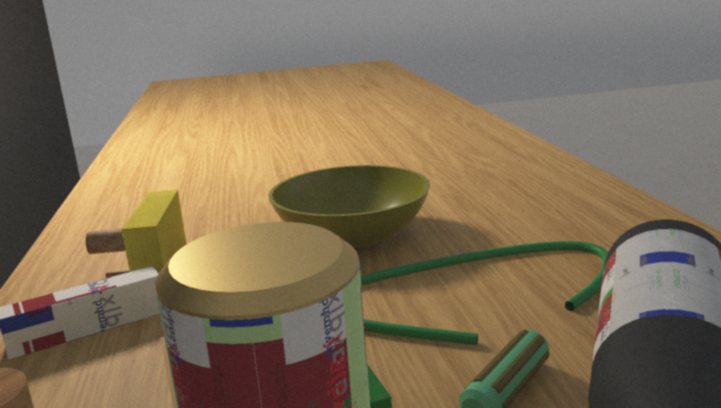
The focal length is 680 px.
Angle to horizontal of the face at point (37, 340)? 90 degrees.
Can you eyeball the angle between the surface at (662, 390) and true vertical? 58 degrees.
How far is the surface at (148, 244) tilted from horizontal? 90 degrees.
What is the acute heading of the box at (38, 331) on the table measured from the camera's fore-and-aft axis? 60 degrees.
